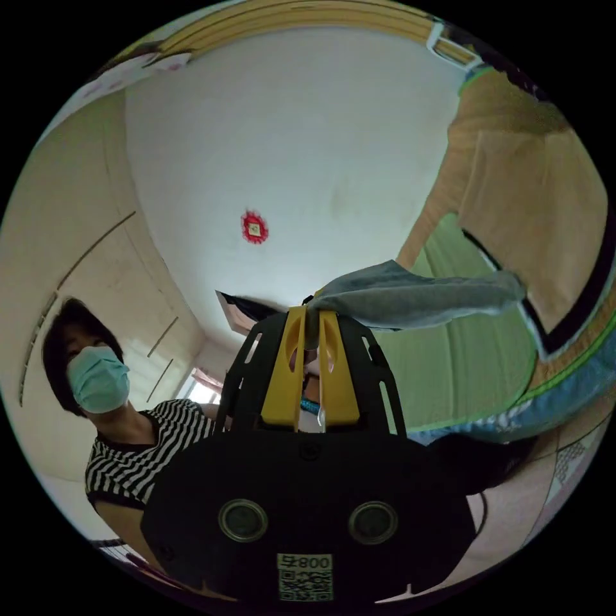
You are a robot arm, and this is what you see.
> does pixel (345, 439) exceed 3.7cm in distance from the camera
(a) No
(b) Yes
b
> the depth at pixel (249, 444)?
(a) 4.6cm
(b) 3.2cm
a
> Where along the depth axis is pixel (228, 457), counting from the camera?
(a) 4.1cm
(b) 9.0cm
a
